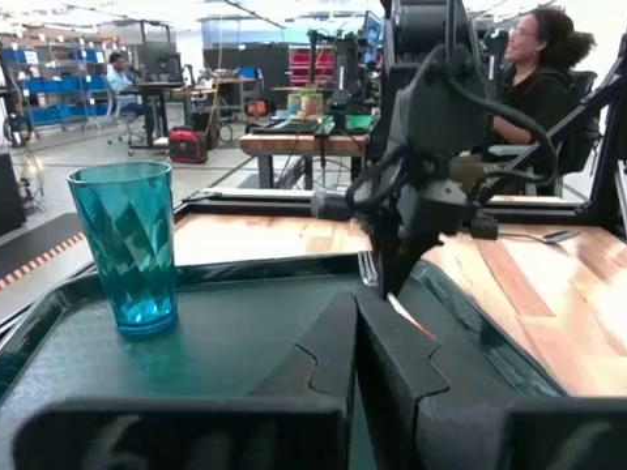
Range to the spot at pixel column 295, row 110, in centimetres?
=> 199.8 cm
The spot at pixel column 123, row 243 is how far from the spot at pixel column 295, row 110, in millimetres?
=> 1720 mm
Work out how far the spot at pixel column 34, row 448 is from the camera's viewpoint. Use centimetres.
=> 3.6 cm
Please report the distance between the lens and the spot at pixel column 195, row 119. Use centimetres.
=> 474.2 cm
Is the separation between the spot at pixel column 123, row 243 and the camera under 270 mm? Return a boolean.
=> false
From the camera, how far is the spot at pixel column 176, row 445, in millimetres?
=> 35 mm
